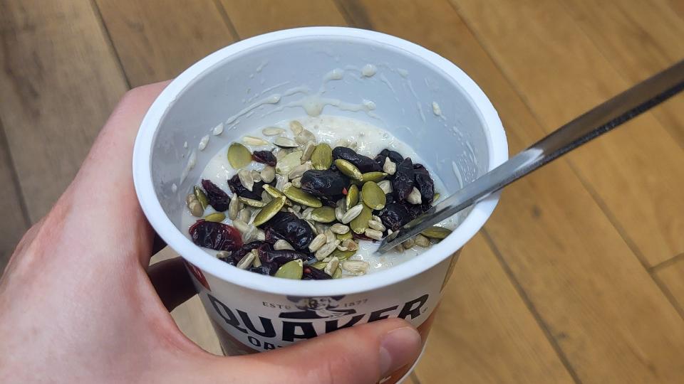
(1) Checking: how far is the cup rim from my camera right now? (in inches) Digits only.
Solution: 8.1
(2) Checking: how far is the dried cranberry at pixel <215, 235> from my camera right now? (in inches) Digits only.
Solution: 9.7
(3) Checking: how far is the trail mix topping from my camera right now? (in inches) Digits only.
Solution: 9.9
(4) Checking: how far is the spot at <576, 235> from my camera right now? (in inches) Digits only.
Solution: 14.1
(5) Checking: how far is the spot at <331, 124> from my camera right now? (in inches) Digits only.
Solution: 11.0
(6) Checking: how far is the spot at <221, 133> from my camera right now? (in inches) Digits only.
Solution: 10.6
